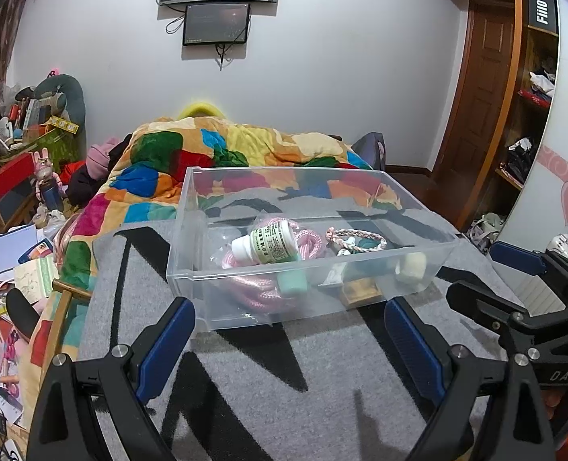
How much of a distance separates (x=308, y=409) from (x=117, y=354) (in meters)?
0.136

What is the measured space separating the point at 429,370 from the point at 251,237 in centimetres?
15.6

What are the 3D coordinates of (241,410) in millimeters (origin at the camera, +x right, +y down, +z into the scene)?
(-30, 123, 135)

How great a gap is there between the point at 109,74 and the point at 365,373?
74.10 inches

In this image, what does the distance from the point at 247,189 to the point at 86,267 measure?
0.371 metres

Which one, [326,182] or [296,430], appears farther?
[326,182]

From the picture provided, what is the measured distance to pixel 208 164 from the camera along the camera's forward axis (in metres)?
0.697

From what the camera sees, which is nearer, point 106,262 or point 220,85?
point 106,262

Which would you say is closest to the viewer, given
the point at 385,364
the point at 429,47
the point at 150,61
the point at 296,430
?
the point at 296,430

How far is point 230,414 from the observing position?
5.18 inches

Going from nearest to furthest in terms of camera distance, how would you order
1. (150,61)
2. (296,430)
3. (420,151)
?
(296,430) → (150,61) → (420,151)

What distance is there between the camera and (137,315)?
18.1 centimetres

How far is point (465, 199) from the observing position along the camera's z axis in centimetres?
177.7

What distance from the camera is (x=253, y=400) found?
14.3cm

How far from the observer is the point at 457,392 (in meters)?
0.044

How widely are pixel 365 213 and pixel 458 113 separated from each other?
2.295 meters

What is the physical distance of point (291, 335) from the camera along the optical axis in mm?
191

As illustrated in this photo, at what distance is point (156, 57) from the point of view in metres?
1.126

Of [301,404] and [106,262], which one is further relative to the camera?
[106,262]

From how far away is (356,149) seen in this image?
5.843ft

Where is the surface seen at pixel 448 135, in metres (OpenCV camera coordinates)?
(1.600, -0.935, 1.894)

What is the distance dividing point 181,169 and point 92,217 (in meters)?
0.287

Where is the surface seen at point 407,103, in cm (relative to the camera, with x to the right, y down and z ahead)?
(107.0, -111.8, 175.5)
